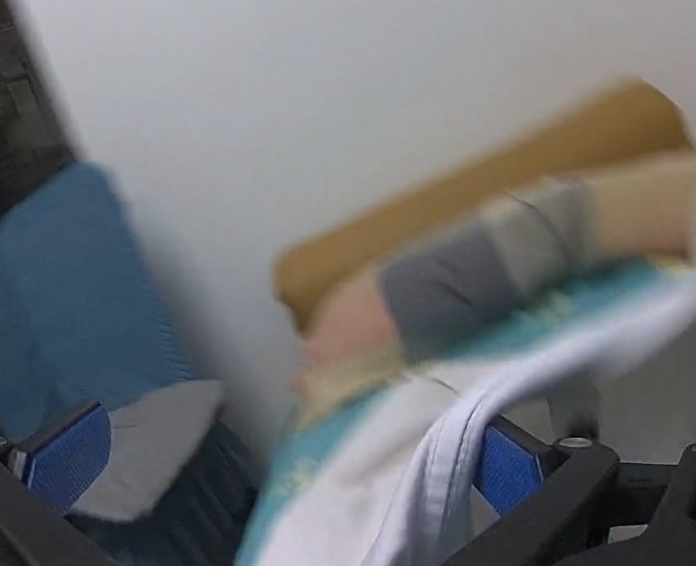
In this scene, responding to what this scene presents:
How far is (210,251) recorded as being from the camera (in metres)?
1.27

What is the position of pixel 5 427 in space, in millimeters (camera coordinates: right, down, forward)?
(-861, 379, 1328)

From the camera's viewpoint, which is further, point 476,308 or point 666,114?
point 666,114

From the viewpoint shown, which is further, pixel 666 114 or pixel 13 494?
pixel 666 114

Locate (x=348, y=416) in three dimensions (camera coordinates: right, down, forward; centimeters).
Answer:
(0.2, 15.8, 70.4)

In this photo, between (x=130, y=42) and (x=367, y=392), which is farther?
(x=130, y=42)

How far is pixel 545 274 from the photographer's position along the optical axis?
29.53 inches

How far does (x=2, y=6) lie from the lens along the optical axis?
1.32 m

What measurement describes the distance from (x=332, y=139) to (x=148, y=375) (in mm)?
593

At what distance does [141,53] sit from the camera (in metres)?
1.21

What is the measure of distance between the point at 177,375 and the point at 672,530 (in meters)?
1.09

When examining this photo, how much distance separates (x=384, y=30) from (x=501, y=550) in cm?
119.9

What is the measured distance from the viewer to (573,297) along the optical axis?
2.383ft

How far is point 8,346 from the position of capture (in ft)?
4.08

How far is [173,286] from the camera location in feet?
4.27

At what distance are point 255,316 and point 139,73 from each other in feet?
1.96

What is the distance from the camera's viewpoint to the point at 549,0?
3.559ft
